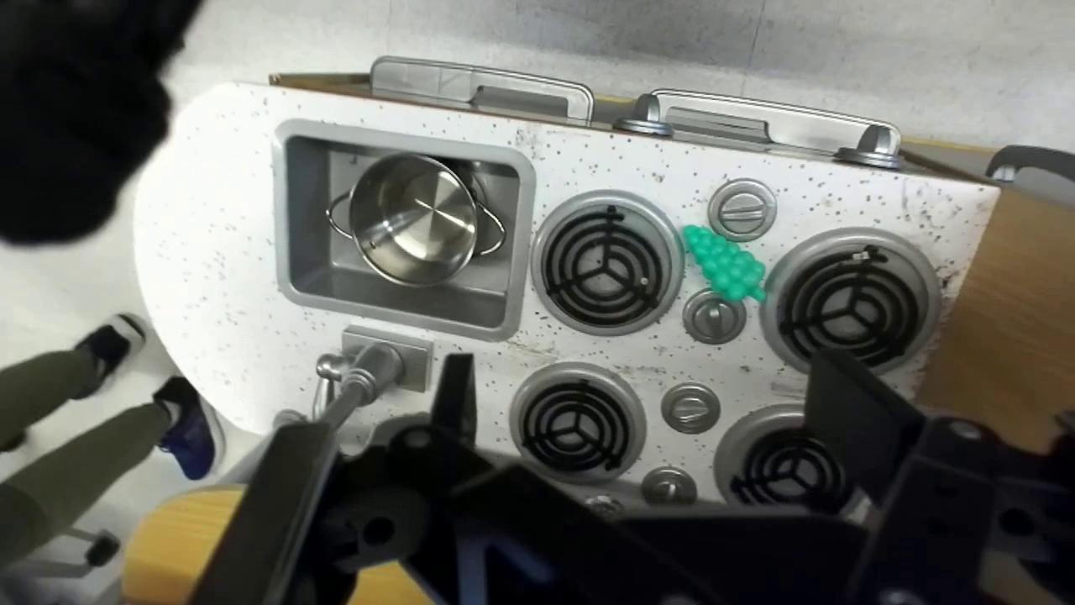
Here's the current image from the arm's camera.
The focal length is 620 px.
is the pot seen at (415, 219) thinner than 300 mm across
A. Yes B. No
A.

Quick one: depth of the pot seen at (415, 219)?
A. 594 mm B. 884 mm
A.

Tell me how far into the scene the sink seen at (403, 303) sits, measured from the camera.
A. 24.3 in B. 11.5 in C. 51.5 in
A.

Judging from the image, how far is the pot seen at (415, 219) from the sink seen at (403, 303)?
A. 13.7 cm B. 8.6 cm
B.

